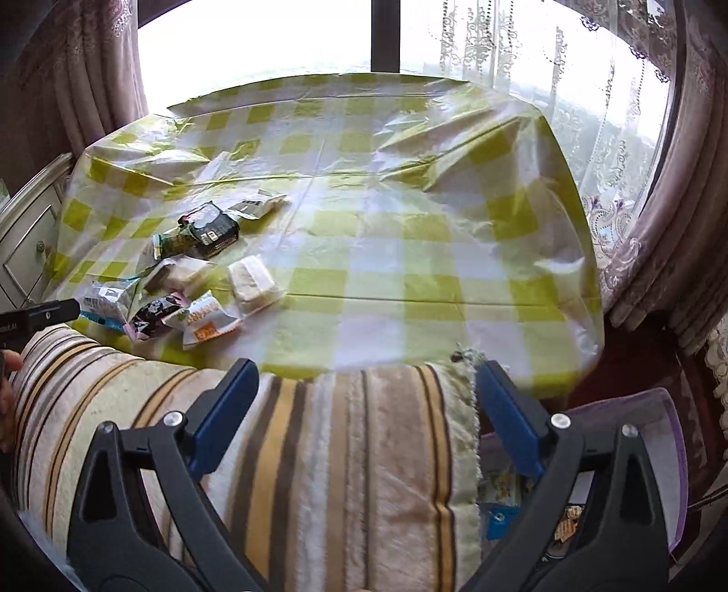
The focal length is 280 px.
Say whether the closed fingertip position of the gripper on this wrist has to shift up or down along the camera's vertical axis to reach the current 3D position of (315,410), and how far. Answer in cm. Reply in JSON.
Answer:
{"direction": "down", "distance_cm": 3.1}

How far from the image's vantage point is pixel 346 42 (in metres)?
0.572

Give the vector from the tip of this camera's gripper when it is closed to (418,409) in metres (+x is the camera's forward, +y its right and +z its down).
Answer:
(0.013, 0.026, 0.033)

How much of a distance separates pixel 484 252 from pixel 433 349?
0.472 feet

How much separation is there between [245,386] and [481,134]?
15.58 inches

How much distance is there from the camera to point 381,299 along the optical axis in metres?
0.258

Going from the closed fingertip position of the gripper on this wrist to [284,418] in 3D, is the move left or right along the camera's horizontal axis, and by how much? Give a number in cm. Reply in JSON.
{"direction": "left", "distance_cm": 4.6}

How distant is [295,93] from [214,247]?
43.7 cm

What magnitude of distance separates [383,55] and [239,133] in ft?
1.482

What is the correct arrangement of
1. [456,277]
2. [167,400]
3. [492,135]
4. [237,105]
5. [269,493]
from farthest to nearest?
1. [237,105]
2. [492,135]
3. [456,277]
4. [167,400]
5. [269,493]

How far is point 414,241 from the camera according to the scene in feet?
1.035

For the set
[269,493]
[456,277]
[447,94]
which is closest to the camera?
[269,493]

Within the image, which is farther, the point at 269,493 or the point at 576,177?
the point at 576,177

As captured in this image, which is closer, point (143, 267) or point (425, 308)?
point (425, 308)

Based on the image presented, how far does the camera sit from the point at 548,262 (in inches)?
10.33

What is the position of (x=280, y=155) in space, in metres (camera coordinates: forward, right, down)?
(0.462, -0.163, -0.237)

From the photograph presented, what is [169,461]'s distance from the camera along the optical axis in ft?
0.162

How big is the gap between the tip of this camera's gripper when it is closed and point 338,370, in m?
0.090

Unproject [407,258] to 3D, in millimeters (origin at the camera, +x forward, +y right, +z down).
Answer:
(296, 41, -26)

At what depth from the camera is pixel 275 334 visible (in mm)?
231

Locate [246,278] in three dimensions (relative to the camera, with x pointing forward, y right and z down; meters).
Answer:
(0.258, -0.120, -0.005)

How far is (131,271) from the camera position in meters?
0.290

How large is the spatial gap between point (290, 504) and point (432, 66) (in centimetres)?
84.7

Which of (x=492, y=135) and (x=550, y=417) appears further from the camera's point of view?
(x=492, y=135)

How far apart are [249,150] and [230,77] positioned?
41.9 centimetres

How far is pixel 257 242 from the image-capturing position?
1.046 ft

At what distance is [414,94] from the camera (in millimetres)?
489
